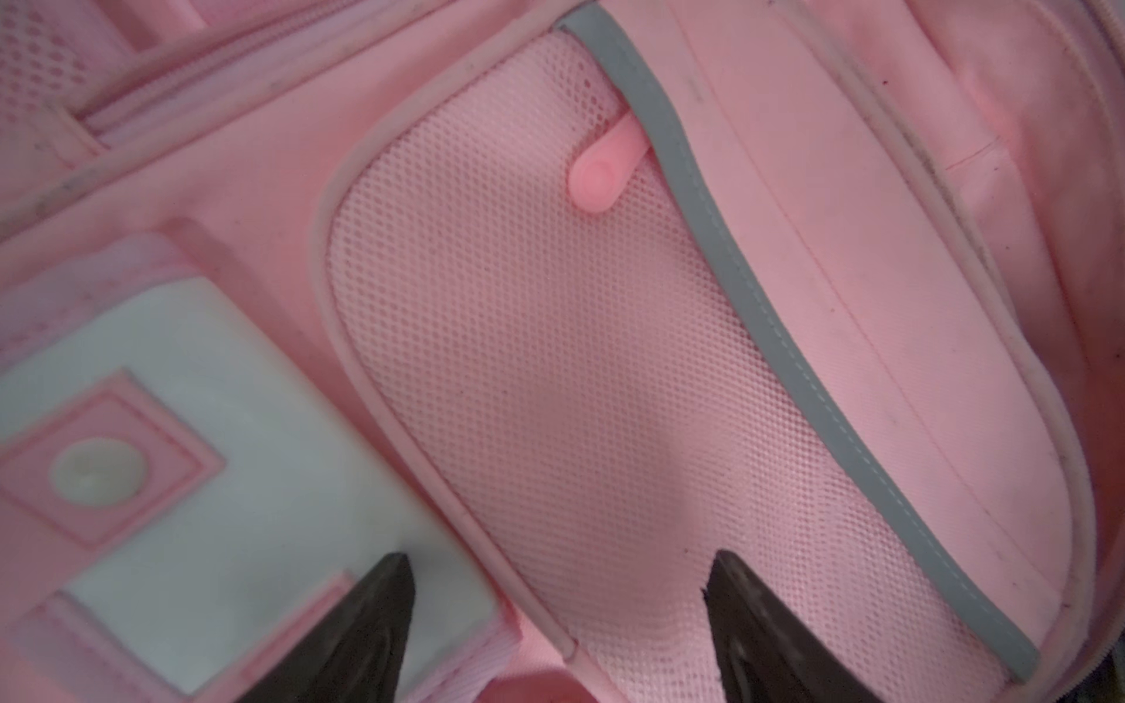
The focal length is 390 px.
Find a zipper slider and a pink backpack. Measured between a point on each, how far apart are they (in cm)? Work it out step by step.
Zipper slider: at (603, 167), depth ~ 10.5 cm
Pink backpack: at (556, 296), depth ~ 10.6 cm
Difference in the image plane ~ 3.4 cm
Depth difference = 10.6 - 10.5 = 0.1 cm
Total distance = sqrt(difference in the image plane**2 + depth difference**2) = sqrt(3.4**2 + 0.1**2) = 3.4 cm
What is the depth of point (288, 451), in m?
0.088
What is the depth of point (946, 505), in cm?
12.5
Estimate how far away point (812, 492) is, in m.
0.121
